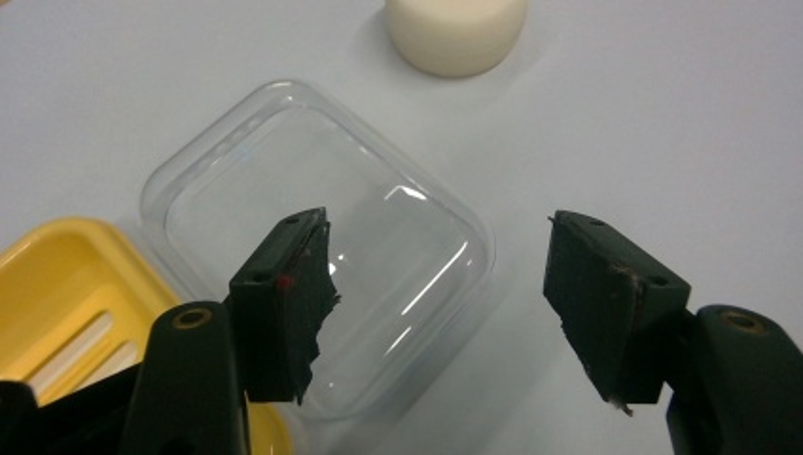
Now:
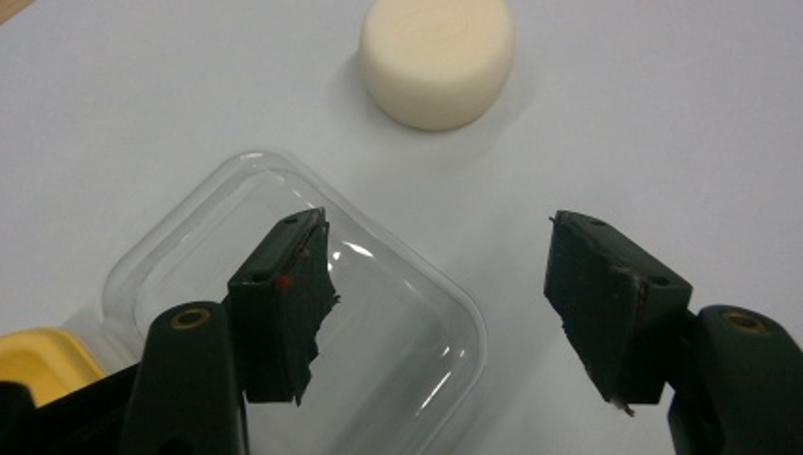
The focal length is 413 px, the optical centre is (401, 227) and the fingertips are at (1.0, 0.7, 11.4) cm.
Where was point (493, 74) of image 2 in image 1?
[506, 24]
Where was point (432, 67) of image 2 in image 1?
[451, 10]
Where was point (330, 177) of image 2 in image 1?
[355, 110]
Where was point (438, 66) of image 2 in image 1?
[456, 9]
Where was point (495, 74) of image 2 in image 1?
[507, 24]
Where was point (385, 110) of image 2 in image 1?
[406, 55]
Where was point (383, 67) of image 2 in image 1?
[406, 8]
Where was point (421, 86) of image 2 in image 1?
[440, 26]
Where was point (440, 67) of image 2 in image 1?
[458, 10]
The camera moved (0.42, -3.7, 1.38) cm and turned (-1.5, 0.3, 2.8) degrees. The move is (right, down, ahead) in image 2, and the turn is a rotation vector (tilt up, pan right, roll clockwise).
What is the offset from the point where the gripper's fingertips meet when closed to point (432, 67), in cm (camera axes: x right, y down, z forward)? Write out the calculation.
In image 1: (451, 10)
Lens distortion: small
Without the rotation = (451, 10) rotated by (1.5, -0.3, -2.8) degrees = (438, -6)
Shift in y = -6 - 67 = -73 px
Pixels from centre = -6 - 227 = -233 px
Depth = (focal length · move down - pixels from centre · move ahead) / shift = (413 · (-3.7) - (-233) · 1.38) / (-73) = (-1528.1 - (-321.54)) / (-73) = -1206.56 / (-73) = 16.5 cm
Right of the camera = (x - centre x) · depth / focal length = (432 - 401) · 16.5 / 413 = 1.2 cm
Down from the camera = (y - centre y) · depth / focal length = (67 - 227) · 16.5 / 413 = -6.4 cm
From the fingertips = (right, down, depth) - fingertips = (1.2, -6.4, 16.5) - (1.0, 0.7, 11.4) = (0.2, -7.1, 5.1) cm
Between the fingers? no
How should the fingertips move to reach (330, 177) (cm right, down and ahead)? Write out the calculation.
In image 1: (355, 110)
Lens distortion: small
Without the rotation = (355, 110) rotated by (1.5, -0.3, -2.8) degrees = (346, 101)
Shift in y = 101 - 177 = -76 px
Pixels from centre = 101 - 227 = -126 px
Depth = (focal length · move down - pixels from centre · move ahead) / shift = (413 · (-3.7) - (-126) · 1.38) / (-76) = (-1528.1 - (-173.88)) / (-76) = -1354.22 / (-76) = 17.8 cm
Right of the camera = (x - centre x) · depth / focal length = (330 - 401) · 17.8 / 413 = -3.1 cm
Down from the camera = (y - centre y) · depth / focal length = (177 - 227) · 17.8 / 413 = -2.2 cm
From the fingertips = (right, down, depth) - fingertips = (-3.1, -2.2, 17.8) - (1.0, 0.7, 11.4) = (-4.1, -2.9, 6.4) cm
Between the fingers? no
